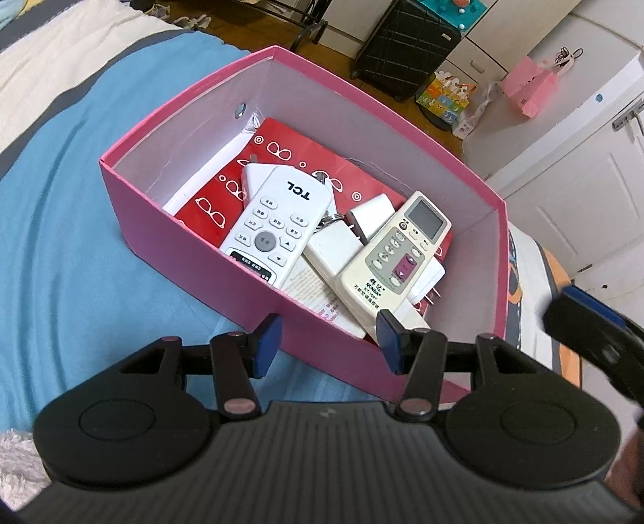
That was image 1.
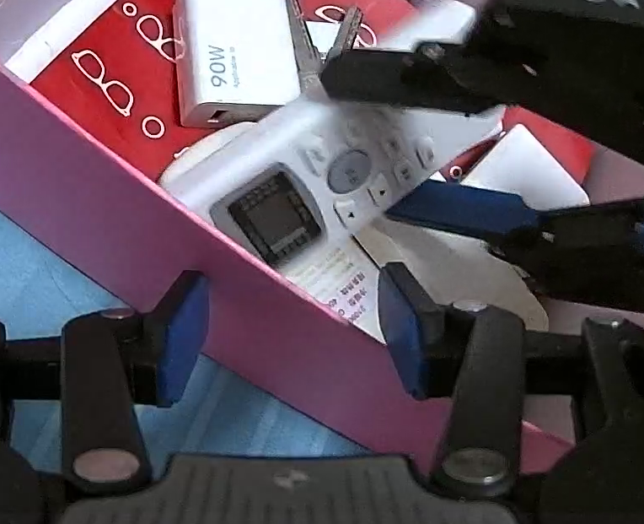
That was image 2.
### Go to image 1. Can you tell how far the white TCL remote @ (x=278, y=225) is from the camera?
Around 9.2 inches.

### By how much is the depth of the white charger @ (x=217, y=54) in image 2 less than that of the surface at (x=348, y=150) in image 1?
2.4 inches.

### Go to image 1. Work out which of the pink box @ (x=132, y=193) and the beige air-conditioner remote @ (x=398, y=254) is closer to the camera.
The pink box.

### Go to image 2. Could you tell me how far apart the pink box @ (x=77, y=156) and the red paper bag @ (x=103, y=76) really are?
Around 4.2 inches.

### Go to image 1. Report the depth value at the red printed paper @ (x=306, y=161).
Around 11.5 inches.

